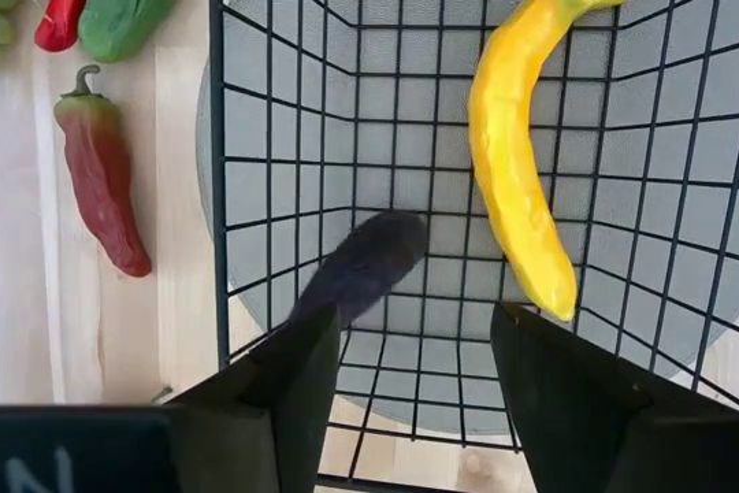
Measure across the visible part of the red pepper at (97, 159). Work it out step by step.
Physical size ≈ 14.1 cm
Edges: (76, 74), (127, 273)
Size in pixels = √((127 - 76)² + (273 - 74)²) = 205 px
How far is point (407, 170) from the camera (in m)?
0.292
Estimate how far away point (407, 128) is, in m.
0.289
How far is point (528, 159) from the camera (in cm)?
23.7
